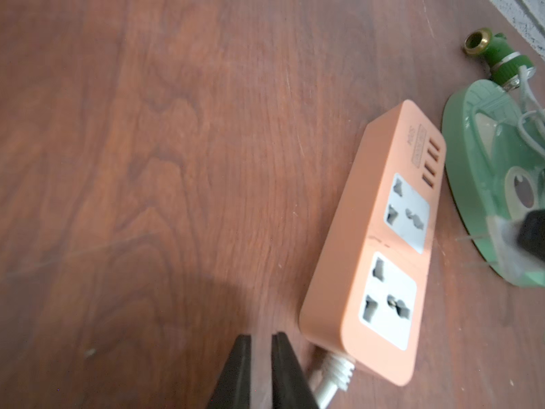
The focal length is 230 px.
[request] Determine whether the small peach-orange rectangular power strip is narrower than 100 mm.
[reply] yep
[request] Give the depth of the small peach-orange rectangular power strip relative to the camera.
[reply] approximately 100 mm
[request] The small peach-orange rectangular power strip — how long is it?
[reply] approximately 143 mm
